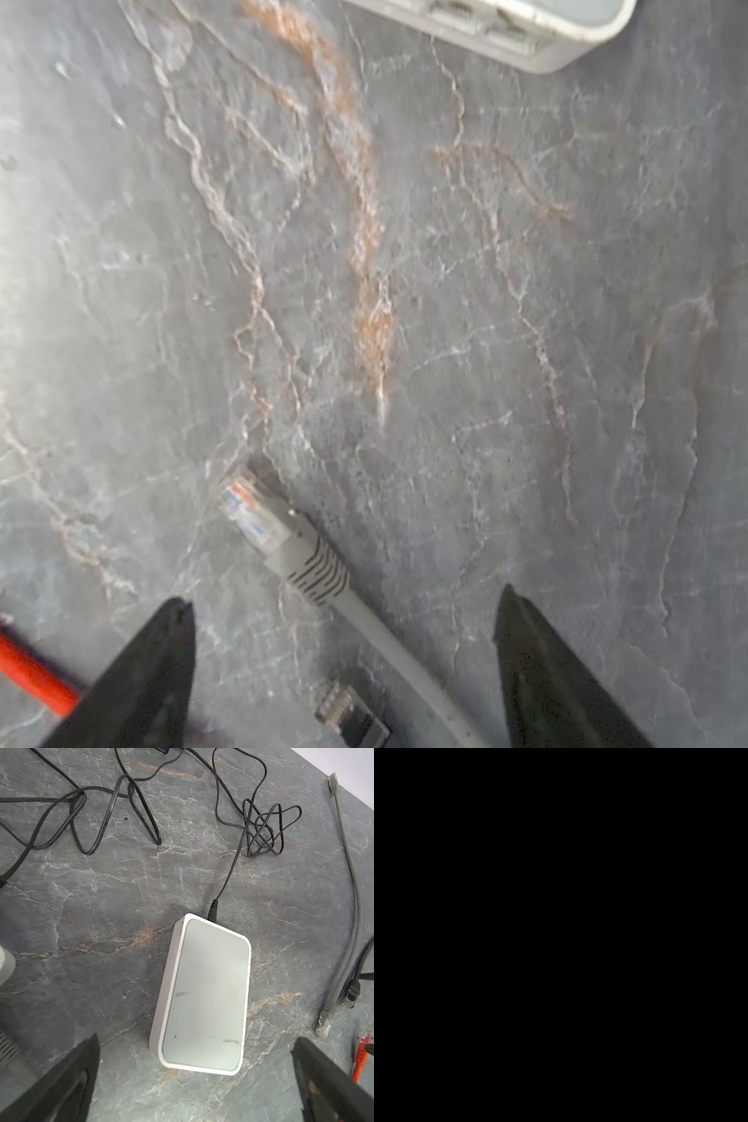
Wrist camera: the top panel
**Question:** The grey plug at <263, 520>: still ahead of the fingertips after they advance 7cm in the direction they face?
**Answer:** no

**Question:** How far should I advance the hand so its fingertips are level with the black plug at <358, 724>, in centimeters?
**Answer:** 2.2cm

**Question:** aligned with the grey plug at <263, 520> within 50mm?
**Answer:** yes

